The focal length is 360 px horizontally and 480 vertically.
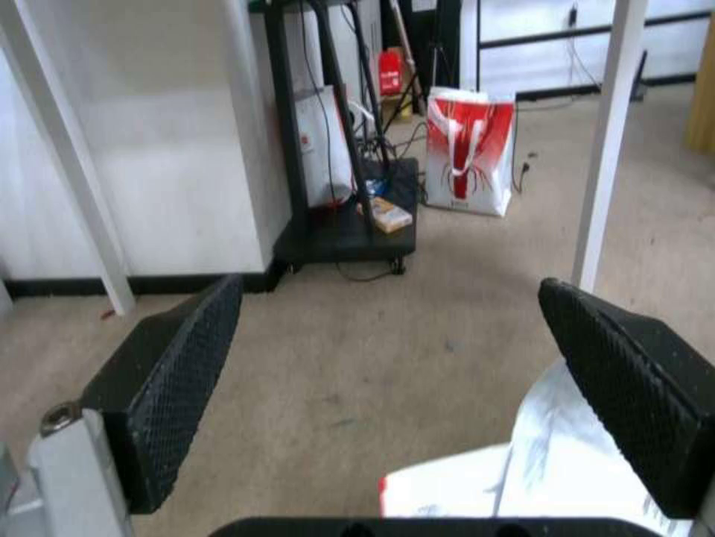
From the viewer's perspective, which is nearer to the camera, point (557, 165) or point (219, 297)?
point (219, 297)

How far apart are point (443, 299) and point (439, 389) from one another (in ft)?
0.822

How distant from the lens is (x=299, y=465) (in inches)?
23.82

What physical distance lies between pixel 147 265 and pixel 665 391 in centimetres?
120.1

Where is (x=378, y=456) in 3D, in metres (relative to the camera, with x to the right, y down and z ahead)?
(0.035, 0.229, 0.602)

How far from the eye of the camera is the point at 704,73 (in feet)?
4.767

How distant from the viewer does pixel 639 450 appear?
0.263ft

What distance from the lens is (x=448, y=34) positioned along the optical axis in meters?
2.486

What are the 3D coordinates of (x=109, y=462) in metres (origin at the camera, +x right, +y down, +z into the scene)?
(-0.044, 0.025, 0.063)

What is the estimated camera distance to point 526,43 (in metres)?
2.277

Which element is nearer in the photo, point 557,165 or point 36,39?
point 36,39

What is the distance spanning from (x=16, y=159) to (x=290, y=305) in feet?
2.711

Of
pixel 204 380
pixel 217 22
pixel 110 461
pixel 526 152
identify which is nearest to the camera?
pixel 110 461

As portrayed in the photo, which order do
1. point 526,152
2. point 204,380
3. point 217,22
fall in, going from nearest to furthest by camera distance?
1. point 204,380
2. point 217,22
3. point 526,152

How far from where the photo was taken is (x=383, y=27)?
2567mm

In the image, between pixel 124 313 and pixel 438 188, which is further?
pixel 438 188

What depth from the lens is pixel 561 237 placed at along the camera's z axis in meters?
1.072

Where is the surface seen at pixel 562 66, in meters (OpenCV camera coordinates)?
(1.427, -1.083, 2.478)

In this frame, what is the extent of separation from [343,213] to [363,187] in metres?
0.179

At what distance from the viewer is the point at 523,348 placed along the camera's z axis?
0.745 meters

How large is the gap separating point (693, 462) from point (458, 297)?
859 millimetres

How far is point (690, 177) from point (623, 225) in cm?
47.1

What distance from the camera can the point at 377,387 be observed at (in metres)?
0.716
